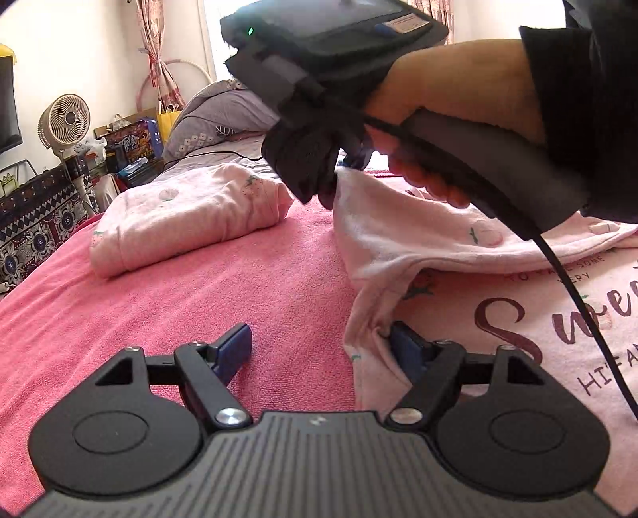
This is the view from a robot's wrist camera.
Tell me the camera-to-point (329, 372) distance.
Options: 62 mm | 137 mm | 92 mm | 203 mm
137 mm
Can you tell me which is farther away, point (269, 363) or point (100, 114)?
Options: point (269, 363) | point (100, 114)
point (100, 114)
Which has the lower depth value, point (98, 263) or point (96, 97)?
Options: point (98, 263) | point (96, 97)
point (98, 263)
